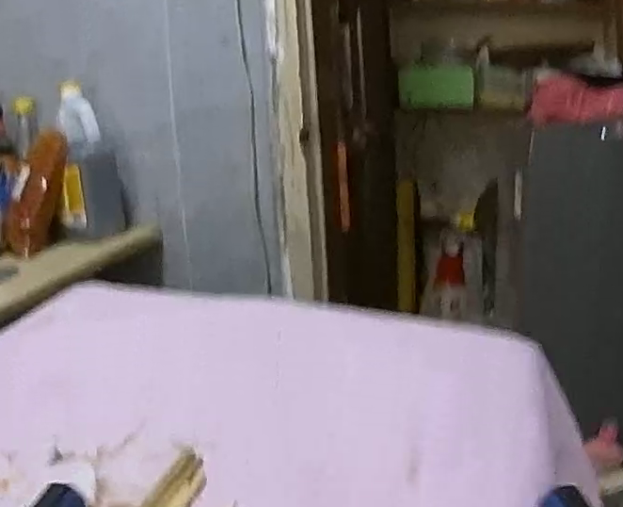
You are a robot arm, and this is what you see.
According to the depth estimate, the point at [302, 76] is 0.813m from the camera.
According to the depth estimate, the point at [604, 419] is 1.159m from the camera.
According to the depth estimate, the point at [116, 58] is 0.858m from the camera.
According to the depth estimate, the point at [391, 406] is 0.347m from the camera.
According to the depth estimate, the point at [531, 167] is 1.072m from the camera.
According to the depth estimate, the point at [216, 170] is 0.865m from the camera.
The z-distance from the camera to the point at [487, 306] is 1.749m.
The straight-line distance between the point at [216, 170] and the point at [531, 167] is 0.608m.
